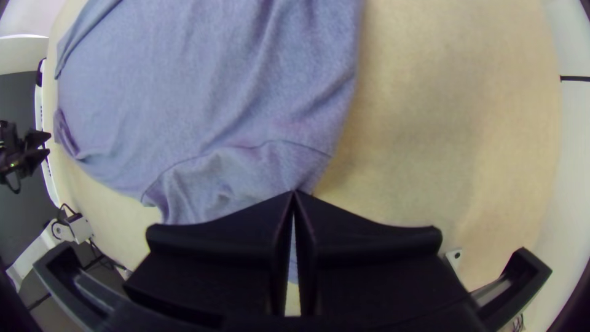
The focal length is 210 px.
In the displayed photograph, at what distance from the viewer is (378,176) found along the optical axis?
0.158 metres

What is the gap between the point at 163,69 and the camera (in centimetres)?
17.3

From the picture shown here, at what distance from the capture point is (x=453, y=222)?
0.152 m

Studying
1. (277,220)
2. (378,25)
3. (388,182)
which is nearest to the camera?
(277,220)

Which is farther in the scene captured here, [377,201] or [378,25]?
[377,201]

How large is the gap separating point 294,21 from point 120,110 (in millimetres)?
229

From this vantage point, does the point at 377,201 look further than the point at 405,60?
Yes

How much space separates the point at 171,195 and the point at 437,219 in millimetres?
262

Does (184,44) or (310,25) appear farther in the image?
(184,44)

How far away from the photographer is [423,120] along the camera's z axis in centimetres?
14.3

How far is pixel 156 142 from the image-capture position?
190 mm

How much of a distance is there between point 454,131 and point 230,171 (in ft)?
0.622

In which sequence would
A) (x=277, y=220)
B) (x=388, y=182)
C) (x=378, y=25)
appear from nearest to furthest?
(x=277, y=220) → (x=378, y=25) → (x=388, y=182)

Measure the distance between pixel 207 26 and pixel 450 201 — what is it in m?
0.272

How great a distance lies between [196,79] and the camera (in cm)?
16.9

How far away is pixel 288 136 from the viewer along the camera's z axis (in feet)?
0.488

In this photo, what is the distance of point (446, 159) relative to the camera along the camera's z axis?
145 mm

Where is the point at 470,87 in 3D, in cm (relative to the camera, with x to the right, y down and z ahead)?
(14.8, -4.5, 12.9)

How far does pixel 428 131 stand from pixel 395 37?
0.256ft

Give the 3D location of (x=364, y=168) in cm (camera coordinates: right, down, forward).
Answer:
(5.4, 2.2, 15.9)

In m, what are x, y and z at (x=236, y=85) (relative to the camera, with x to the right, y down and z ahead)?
(-0.048, -0.046, 0.164)

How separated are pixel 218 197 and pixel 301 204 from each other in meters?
0.123

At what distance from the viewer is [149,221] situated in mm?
221
